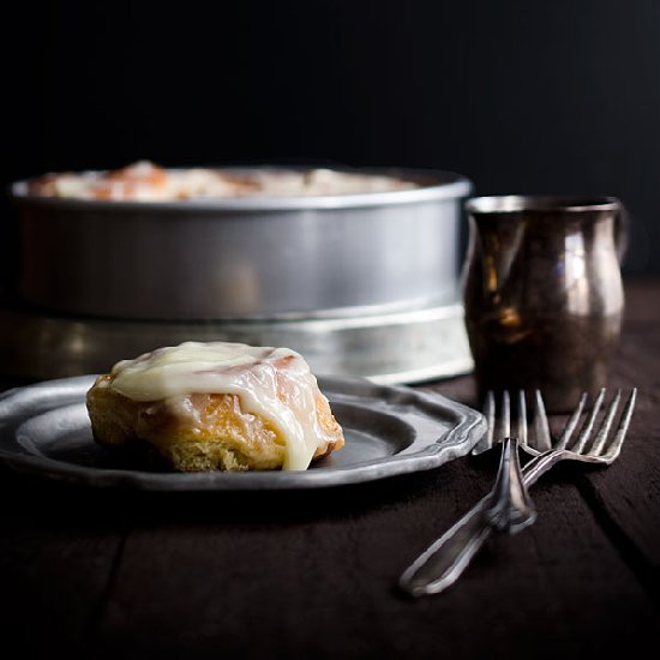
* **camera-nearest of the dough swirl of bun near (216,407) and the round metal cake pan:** the dough swirl of bun
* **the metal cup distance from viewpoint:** 775 mm
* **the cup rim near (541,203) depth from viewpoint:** 819 mm
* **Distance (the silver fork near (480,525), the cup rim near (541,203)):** 249 mm
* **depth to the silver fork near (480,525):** 608 mm
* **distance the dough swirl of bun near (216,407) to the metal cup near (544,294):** 186 mm
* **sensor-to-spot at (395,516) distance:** 634 mm
